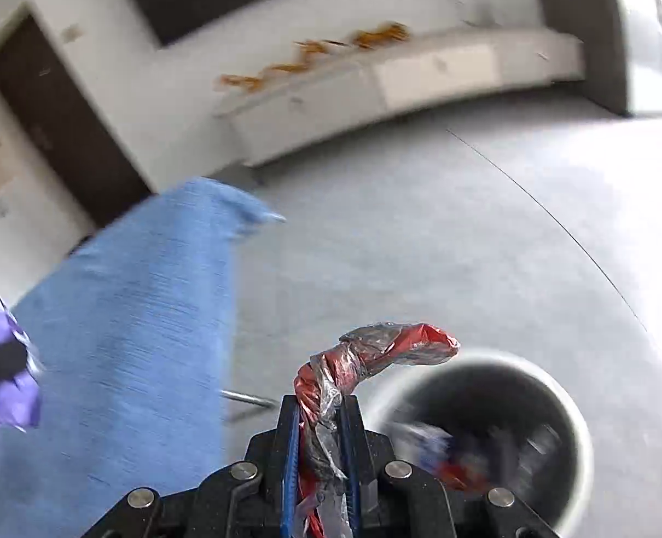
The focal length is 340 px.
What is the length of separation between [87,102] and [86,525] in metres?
2.55

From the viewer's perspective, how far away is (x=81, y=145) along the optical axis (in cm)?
184.8

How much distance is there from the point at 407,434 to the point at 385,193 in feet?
2.90

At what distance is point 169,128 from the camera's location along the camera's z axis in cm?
144.8

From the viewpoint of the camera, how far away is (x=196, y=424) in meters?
0.21

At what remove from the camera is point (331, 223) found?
3.514 feet

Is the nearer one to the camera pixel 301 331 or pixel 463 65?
pixel 301 331

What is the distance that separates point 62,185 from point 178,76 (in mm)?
1571

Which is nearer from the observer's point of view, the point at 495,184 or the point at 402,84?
the point at 495,184

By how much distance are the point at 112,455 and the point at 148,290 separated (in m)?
0.15

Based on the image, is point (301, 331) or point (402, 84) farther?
point (402, 84)

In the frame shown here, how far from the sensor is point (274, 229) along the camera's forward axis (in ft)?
3.83

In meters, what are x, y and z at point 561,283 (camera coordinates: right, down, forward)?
(0.521, 0.013, 0.634)

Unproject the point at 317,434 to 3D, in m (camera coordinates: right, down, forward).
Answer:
(-0.004, 0.050, 0.094)

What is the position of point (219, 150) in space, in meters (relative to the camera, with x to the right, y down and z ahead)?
(-0.556, -0.617, 1.577)

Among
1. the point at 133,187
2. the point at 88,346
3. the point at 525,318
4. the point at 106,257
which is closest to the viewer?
the point at 88,346

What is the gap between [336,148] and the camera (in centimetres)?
149.6

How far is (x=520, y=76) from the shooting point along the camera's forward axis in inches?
48.04

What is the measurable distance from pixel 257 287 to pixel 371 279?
34.6cm

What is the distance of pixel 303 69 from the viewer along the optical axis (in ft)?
4.18

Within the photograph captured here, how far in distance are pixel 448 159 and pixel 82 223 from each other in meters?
2.59

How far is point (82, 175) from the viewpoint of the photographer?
2.00 m

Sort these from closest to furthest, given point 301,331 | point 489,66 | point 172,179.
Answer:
point 301,331 < point 489,66 < point 172,179
